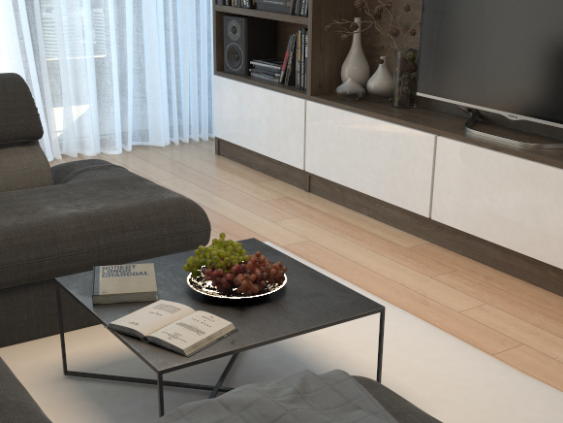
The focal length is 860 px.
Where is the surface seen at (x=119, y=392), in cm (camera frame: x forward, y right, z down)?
(259, -49, 55)

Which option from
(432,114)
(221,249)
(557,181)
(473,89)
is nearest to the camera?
(221,249)

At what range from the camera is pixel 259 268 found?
248cm

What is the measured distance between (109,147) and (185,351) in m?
3.52

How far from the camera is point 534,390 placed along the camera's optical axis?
103 inches

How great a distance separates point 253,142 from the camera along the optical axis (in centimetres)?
510

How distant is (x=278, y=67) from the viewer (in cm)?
495

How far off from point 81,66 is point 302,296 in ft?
10.6

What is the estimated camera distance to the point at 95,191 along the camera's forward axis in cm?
323

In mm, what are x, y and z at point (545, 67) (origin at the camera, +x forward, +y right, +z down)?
(3484, 1064, -580)

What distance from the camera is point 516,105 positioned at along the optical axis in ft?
11.9

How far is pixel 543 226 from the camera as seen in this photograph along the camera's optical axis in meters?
3.36

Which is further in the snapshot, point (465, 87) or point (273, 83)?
point (273, 83)

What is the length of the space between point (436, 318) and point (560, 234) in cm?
61

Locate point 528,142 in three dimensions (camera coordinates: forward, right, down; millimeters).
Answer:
(3587, 1032, -289)

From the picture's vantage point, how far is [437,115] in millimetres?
4100

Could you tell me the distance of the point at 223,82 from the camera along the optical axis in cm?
528

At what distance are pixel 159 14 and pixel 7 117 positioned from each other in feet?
7.32

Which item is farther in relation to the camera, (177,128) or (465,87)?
(177,128)

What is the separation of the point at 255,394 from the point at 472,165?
219 cm

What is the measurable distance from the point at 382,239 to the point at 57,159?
2.34 meters

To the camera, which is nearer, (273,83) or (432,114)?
(432,114)

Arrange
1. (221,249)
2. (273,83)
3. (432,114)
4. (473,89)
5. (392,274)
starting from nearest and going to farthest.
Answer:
(221,249), (392,274), (473,89), (432,114), (273,83)
